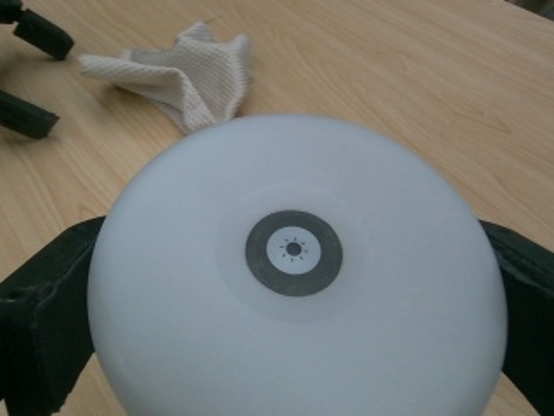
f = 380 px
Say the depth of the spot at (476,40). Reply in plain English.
In camera coordinates, the spot at (476,40) has a depth of 0.368 meters.
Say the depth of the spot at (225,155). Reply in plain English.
In camera coordinates, the spot at (225,155) has a depth of 0.074 meters.
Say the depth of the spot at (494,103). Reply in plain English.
In camera coordinates, the spot at (494,103) has a depth of 0.315 meters.
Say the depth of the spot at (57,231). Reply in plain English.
In camera coordinates, the spot at (57,231) has a depth of 0.218 meters.
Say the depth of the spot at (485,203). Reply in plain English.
In camera coordinates, the spot at (485,203) has a depth of 0.255 meters.
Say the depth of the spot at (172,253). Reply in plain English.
In camera coordinates, the spot at (172,253) has a depth of 0.063 meters.
